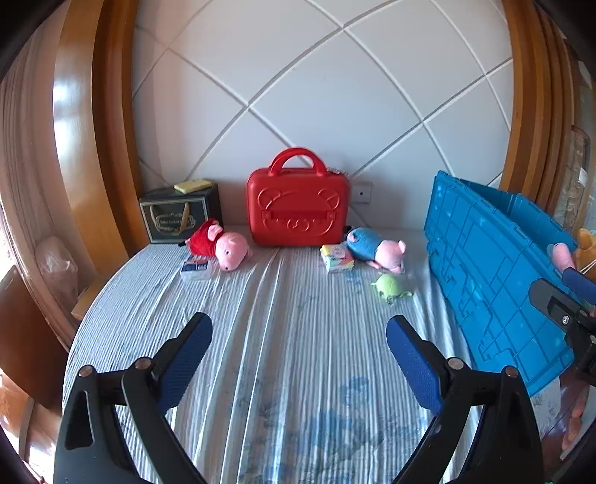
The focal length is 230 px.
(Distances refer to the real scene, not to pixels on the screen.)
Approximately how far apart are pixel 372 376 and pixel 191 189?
705 millimetres

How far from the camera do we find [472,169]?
0.688 metres

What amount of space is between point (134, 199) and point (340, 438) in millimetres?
922

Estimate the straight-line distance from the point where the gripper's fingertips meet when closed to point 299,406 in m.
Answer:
0.310

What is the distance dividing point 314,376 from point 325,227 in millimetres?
420

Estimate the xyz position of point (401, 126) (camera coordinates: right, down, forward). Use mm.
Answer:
(356, -425, 635)

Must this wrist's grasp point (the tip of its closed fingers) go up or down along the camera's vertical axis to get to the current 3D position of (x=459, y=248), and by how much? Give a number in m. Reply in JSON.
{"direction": "up", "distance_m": 0.042}

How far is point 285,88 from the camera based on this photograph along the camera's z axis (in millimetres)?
583

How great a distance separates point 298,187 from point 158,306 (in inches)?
19.20

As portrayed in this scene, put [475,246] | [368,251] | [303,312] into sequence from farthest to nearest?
[368,251], [303,312], [475,246]

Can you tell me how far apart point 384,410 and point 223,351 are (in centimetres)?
33.3

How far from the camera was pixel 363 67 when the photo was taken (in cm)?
52.8

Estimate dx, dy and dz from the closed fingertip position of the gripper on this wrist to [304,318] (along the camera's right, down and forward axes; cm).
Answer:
(1.6, 11.6, 37.0)

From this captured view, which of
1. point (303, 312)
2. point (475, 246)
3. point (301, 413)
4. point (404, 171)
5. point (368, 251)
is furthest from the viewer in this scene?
point (404, 171)

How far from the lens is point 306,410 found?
32.6 centimetres

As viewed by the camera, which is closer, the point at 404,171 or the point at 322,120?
the point at 322,120

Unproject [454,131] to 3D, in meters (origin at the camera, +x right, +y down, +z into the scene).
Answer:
(0.586, -0.447, 0.616)

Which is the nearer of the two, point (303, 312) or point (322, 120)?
point (303, 312)

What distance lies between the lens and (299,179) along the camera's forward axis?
1.947ft

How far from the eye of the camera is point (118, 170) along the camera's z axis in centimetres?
60.1

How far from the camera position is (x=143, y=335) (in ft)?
1.394

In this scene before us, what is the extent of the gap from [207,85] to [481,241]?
0.868 metres

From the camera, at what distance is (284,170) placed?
2.061 ft

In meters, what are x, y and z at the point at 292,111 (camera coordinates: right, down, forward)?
(-0.015, -0.444, 0.629)

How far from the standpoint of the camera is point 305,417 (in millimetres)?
315

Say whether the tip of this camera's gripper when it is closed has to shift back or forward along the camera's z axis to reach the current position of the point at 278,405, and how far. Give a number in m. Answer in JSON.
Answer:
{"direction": "forward", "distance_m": 0.203}

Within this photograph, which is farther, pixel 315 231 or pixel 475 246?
pixel 315 231
